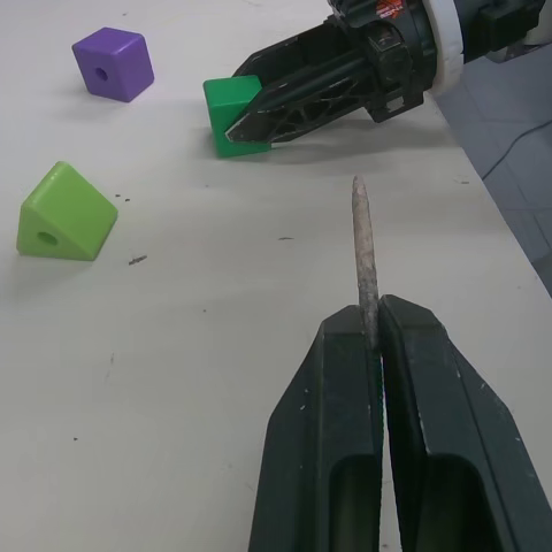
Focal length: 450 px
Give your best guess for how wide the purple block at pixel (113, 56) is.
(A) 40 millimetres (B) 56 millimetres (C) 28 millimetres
(A) 40 millimetres
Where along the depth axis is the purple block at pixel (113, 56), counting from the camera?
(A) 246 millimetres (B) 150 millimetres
(A) 246 millimetres
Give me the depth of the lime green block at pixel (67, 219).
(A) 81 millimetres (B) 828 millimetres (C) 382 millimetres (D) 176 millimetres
(D) 176 millimetres
